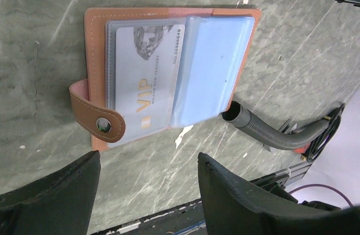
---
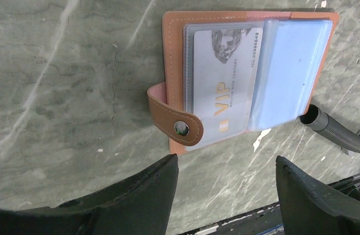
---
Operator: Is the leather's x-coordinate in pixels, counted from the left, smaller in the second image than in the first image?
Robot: No.
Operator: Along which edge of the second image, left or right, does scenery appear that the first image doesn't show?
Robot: Left.
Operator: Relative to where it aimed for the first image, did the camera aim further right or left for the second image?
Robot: Left.
